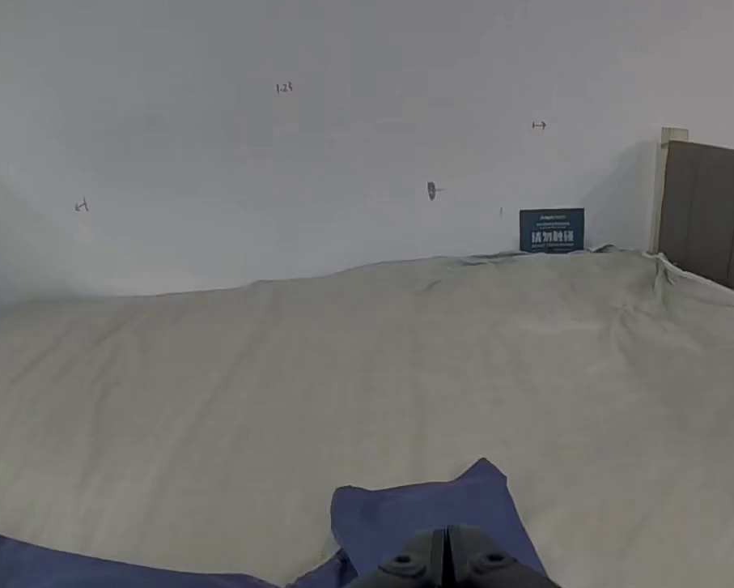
[request] Range to the spot at <103, 128>? Roughly is fine. Write numbers in words.
[reply] one hundred eight centimetres
[request] Can you tell me which is farther away, the spot at <635, 503> or the spot at <435, 121>?
[reply] the spot at <435, 121>
[request] Which is more close to camera, the spot at <451, 304> or the spot at <337, 394>?
[reply] the spot at <337, 394>
[request] I want to know how far the spot at <358, 473> is from the camera. Roughly is fine. Write numbers in words.
[reply] forty-six centimetres
[request] what depth is the spot at <507, 375> at
Roughly is fine. Write numbers in words.
[reply] fifty-eight centimetres
[request] Distance of the spot at <358, 473> relative to the spot at <451, 304>? Roughly is fine. Write numbers in words.
[reply] forty-four centimetres
